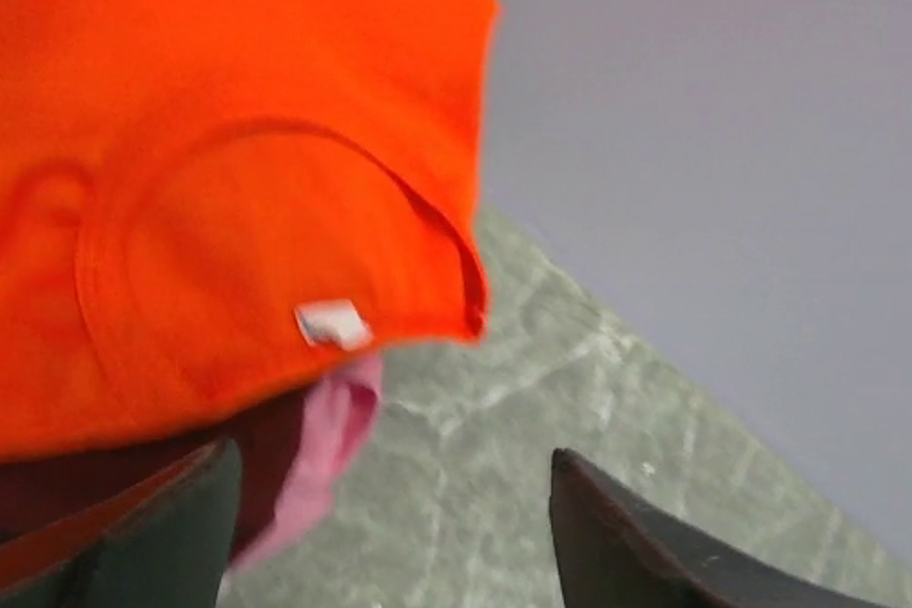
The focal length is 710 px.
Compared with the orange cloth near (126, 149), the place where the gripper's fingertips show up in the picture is lower.
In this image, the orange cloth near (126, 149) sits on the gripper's left.
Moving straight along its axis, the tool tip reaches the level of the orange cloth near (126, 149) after 4 in.
